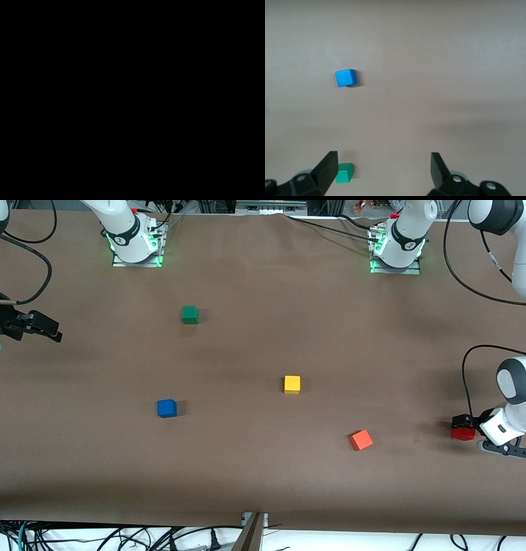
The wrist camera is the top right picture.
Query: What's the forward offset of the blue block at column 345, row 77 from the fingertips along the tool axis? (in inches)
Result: about 13.7 in
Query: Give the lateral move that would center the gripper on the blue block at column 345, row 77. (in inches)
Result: left 5.7 in
